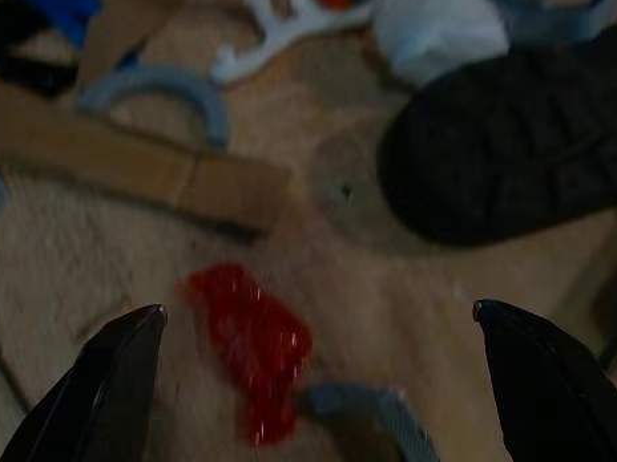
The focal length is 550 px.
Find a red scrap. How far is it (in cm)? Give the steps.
Position in the image: (249, 341)
Endpoints: (228, 263), (294, 427)
Span in pixels = √((294 - 228)² + (427 - 263)²) = 177 px
Physical span ≈ 6.4 cm
Depth = focal length × physical span / span in pixels = 550 × 6.4 / 177 = 19.9 cm
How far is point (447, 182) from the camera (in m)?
0.198
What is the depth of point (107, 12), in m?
0.260
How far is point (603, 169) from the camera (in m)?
0.203
